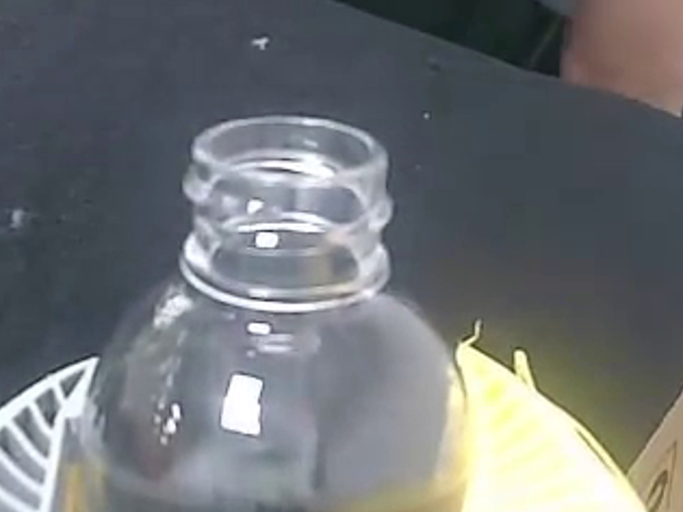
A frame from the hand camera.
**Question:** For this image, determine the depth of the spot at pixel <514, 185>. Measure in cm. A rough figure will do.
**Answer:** 38 cm

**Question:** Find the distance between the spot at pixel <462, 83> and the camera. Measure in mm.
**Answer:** 424 mm

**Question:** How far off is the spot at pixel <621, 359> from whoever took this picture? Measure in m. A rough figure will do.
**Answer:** 0.32 m

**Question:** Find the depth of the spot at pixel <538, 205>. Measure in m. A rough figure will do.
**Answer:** 0.37 m

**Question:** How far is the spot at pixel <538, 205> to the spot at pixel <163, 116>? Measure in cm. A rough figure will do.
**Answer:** 14 cm

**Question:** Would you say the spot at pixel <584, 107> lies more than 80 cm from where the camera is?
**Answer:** no

